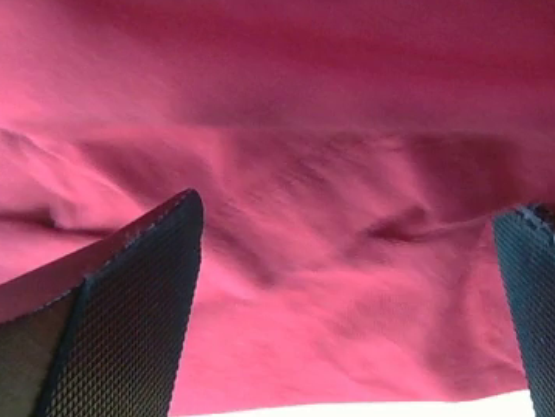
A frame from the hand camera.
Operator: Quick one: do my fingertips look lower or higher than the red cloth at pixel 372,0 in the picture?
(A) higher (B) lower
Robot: (B) lower
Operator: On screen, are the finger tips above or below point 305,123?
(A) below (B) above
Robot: (A) below
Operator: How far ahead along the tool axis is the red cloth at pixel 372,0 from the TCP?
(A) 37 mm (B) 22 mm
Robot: (B) 22 mm
